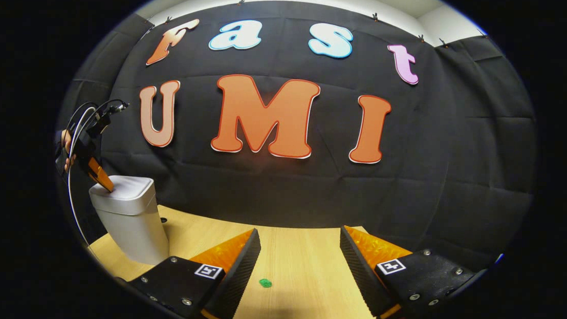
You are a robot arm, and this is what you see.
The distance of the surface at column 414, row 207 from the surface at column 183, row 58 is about 54.7in.
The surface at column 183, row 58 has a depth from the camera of 18.9in.
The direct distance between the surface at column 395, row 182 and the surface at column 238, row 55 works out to 35.2in.
